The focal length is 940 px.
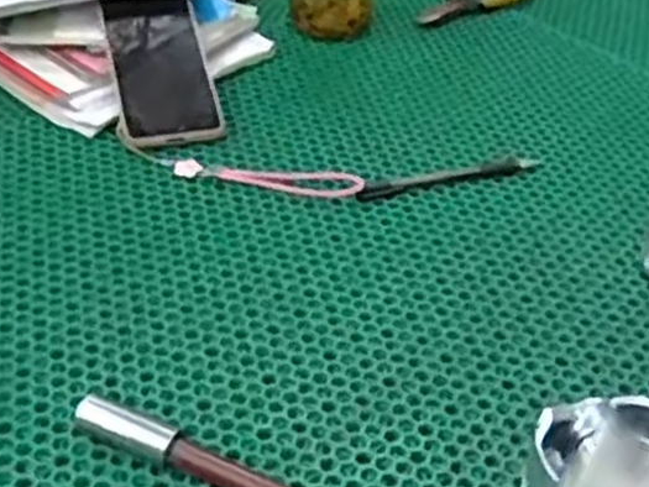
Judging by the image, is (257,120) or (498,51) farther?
(498,51)

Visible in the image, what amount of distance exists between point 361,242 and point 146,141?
20.0cm

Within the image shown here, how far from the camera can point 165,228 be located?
688 mm

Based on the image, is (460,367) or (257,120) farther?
(257,120)

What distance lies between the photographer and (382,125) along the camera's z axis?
794mm

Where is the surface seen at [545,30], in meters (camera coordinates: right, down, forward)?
(0.221, -0.213, 0.944)

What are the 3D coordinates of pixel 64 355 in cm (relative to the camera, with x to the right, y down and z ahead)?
(-16.0, 7.0, 59.3)

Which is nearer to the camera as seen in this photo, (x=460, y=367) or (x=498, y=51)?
(x=460, y=367)

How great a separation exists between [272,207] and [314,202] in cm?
3.1

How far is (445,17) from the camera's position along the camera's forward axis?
0.937 metres

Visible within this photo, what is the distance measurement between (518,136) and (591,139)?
0.062 metres

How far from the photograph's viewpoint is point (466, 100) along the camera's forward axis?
2.718ft

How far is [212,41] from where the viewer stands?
832 mm

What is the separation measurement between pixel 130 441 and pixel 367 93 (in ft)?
1.365

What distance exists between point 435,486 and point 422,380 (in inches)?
3.10

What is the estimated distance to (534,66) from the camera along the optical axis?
89.0 cm

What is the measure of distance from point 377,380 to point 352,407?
0.028m

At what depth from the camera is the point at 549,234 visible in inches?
27.14

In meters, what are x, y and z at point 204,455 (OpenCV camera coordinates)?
(-0.065, 0.116, 0.514)

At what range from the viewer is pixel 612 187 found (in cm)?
73.6

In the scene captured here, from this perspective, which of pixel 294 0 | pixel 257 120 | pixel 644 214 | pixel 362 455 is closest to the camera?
pixel 362 455

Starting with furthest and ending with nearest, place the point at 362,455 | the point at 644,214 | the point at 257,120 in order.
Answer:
the point at 257,120 → the point at 644,214 → the point at 362,455

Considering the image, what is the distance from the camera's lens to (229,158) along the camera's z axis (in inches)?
29.51
